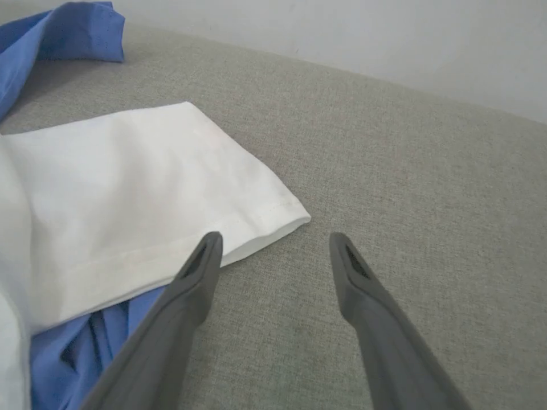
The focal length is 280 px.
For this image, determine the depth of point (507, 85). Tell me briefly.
About 391 millimetres from the camera.
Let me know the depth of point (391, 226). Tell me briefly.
That's 196 millimetres.
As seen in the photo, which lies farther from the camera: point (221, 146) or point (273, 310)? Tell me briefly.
I'd go with point (221, 146).
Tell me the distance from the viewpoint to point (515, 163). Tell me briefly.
Somewhere near 252 millimetres.
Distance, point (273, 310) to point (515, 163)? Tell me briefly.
I get 261 millimetres.
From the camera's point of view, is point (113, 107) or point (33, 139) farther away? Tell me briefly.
Point (113, 107) is the more distant one.
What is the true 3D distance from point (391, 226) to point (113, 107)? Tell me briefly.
It comes to 235 millimetres.
